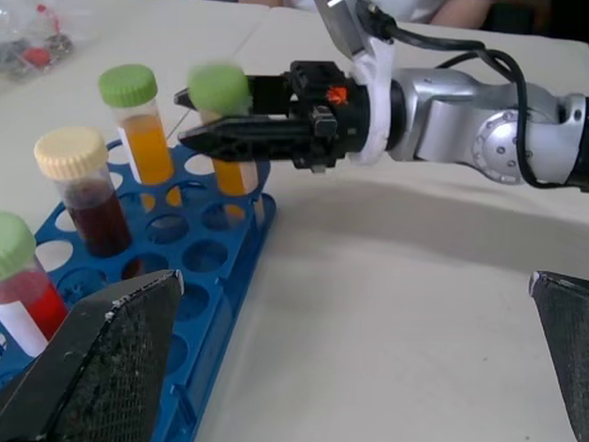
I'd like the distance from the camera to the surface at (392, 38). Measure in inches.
11.8 in
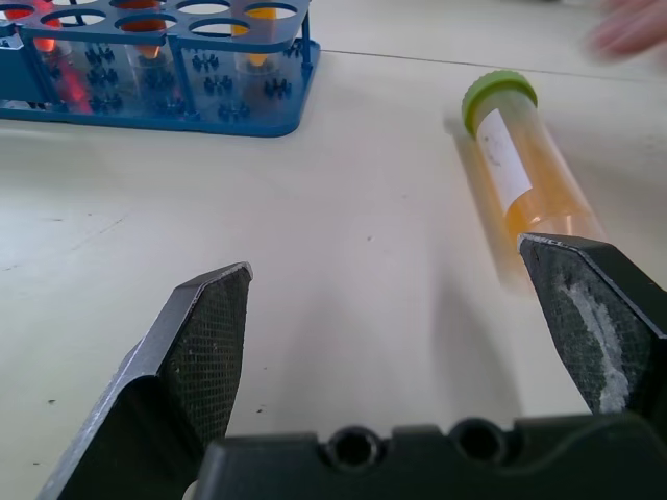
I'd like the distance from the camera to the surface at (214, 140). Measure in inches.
7.9 in
